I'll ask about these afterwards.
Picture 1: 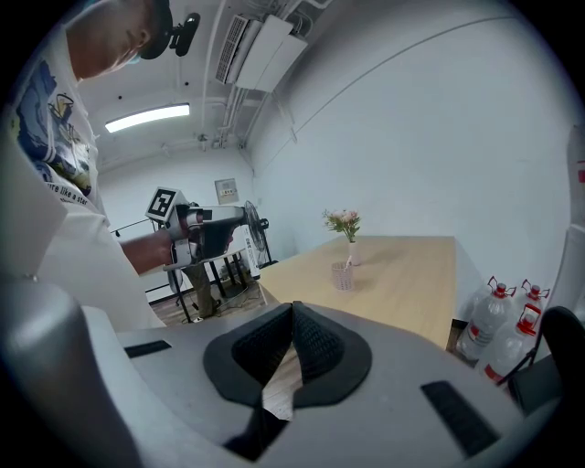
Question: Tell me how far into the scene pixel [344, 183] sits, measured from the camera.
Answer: ~1.3m

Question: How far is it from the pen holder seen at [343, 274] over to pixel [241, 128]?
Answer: ~3.3m

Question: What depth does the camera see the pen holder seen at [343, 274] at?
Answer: ~0.5m

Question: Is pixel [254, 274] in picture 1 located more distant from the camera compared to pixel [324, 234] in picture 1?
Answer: no

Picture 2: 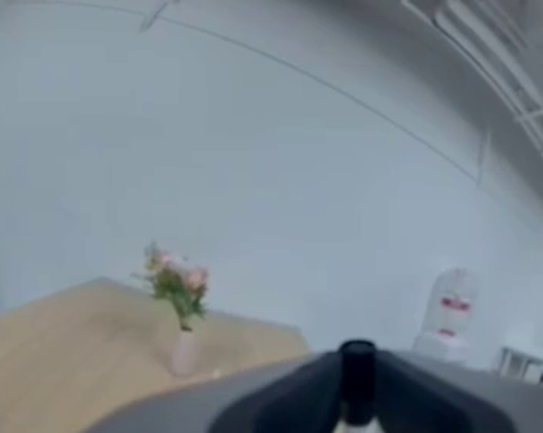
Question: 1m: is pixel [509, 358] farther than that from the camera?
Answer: yes

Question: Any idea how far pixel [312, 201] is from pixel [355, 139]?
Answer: ~0.5m

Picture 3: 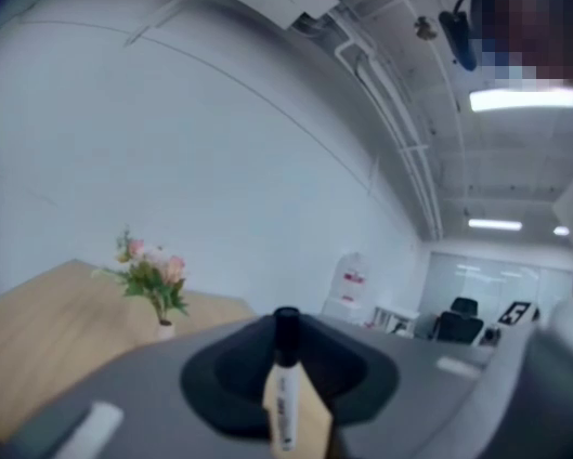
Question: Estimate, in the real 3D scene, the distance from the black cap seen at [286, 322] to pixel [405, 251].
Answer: ~3.8m

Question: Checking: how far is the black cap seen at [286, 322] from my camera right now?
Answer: ~0.1m

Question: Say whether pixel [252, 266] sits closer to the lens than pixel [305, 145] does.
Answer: yes

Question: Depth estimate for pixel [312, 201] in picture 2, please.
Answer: ~1.3m

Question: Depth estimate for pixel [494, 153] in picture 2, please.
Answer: ~1.5m

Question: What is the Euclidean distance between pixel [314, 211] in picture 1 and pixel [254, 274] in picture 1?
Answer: ~1.6m

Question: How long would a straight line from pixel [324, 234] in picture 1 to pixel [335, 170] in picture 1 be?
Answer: ~0.8m

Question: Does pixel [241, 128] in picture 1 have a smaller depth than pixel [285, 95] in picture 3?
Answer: no

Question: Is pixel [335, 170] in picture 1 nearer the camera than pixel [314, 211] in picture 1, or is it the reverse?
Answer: pixel [335, 170] in picture 1

